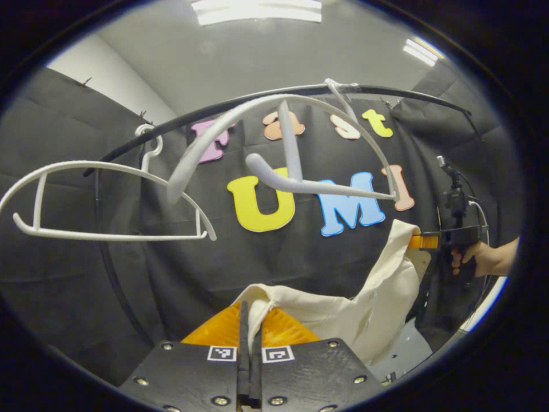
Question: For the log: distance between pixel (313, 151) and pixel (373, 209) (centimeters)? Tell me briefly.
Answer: distance from pixel (313, 151) to pixel (373, 209) is roughly 49.2 cm

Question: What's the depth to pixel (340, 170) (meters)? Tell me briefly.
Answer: In this image, the depth of pixel (340, 170) is roughly 0.955 m.

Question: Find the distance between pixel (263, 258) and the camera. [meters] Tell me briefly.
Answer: Seen from the camera, pixel (263, 258) lies at a depth of 0.801 m.

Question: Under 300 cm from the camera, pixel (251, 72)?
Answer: yes

